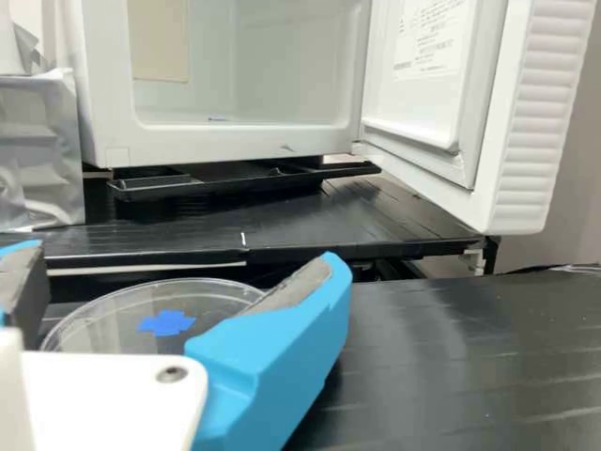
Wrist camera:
What's the extra depth of the door at (540,113) beyond the spot at pixel (494,404)? (Unit: inches) Reply in plain English.
Taking the spot at pixel (494,404) as the reference, the door at (540,113) is farther away by 2.0 in.
What's the extra depth of the spot at pixel (108,269) beyond the spot at pixel (505,424)? (Unit: inches) Reply in plain English.
Taking the spot at pixel (505,424) as the reference, the spot at pixel (108,269) is farther away by 5.4 in.
What's the extra depth of the spot at pixel (124,38) beyond the spot at pixel (449,389)? (Unit: inches) Reply in plain English.
Taking the spot at pixel (449,389) as the reference, the spot at pixel (124,38) is farther away by 6.9 in.
How much is the distance from the door at (540,113) to the spot at pixel (494,404)? (Unit: inches) Reply in plain English.
The Euclidean distance from the door at (540,113) to the spot at pixel (494,404) measures 5.4 in.
Along the viewing direction, how far away is the spot at pixel (13,82)? (Unit: inches) Reply in plain English.
The spot at pixel (13,82) is at a depth of 11.4 in.
